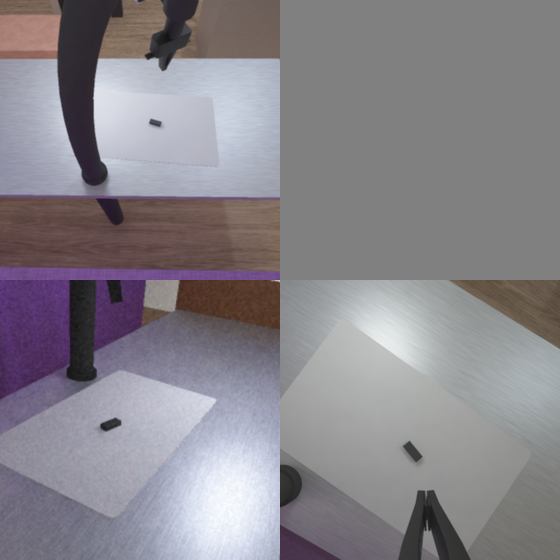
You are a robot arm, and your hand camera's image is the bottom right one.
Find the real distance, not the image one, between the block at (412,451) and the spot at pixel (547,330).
1346 mm
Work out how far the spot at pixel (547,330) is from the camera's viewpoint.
1253 mm
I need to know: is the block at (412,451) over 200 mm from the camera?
Yep
